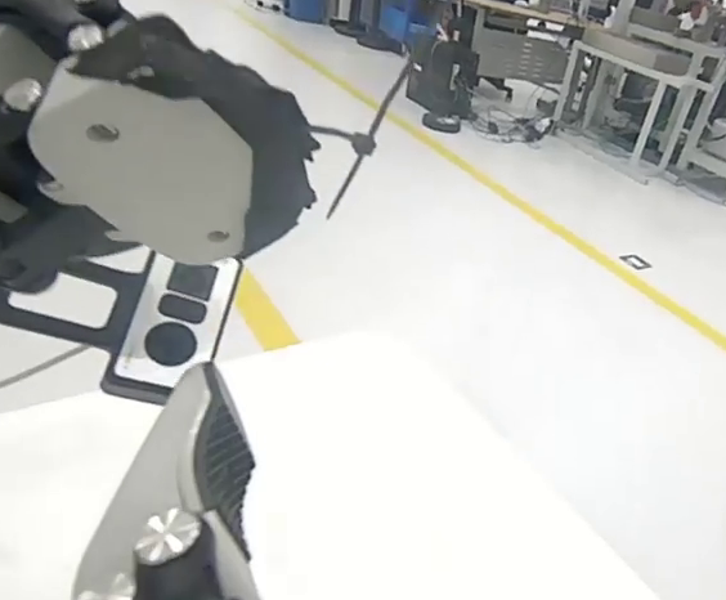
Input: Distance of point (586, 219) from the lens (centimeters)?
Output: It's 274.8 centimeters away.
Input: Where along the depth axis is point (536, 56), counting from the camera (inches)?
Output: 154.6 inches from the camera.
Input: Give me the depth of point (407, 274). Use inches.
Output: The depth is 83.2 inches.
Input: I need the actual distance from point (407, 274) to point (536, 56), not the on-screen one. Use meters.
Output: roughly 2.659 meters
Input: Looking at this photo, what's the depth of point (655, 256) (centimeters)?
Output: I'd say 249.8 centimeters.
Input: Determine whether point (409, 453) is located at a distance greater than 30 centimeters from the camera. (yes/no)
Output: Yes.
